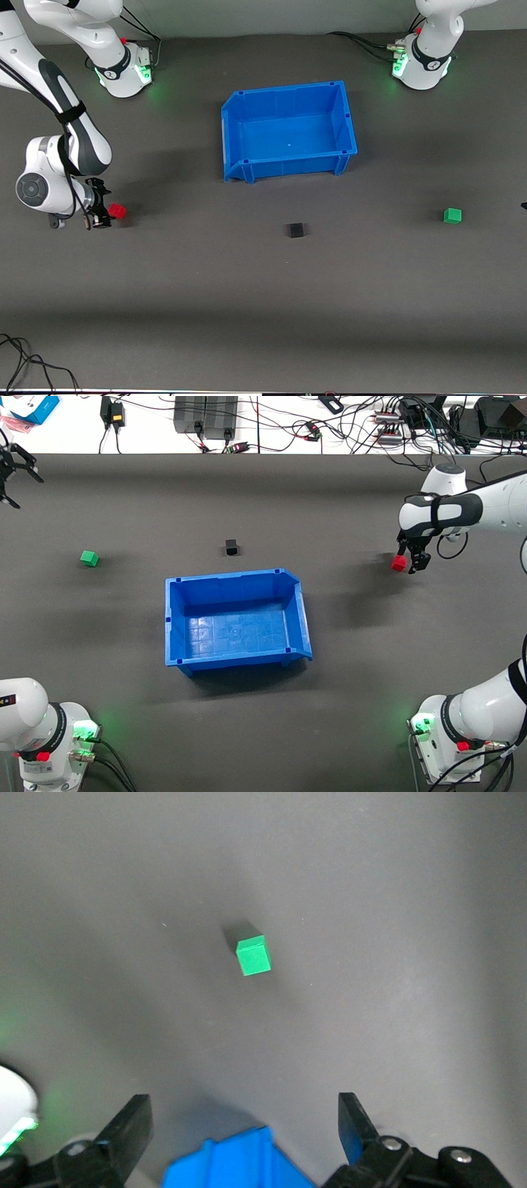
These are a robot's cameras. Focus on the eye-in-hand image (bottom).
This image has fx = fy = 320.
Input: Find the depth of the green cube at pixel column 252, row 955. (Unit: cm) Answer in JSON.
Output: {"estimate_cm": 40}
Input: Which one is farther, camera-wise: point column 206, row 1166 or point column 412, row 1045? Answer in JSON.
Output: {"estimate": "point column 206, row 1166"}
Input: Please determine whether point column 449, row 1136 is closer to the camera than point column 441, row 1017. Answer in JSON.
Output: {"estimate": false}
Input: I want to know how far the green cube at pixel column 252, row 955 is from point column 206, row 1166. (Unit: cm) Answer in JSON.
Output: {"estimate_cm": 42}
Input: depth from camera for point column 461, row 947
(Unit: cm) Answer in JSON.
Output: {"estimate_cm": 42}
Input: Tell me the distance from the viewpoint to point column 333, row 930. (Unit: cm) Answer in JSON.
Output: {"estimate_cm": 41}
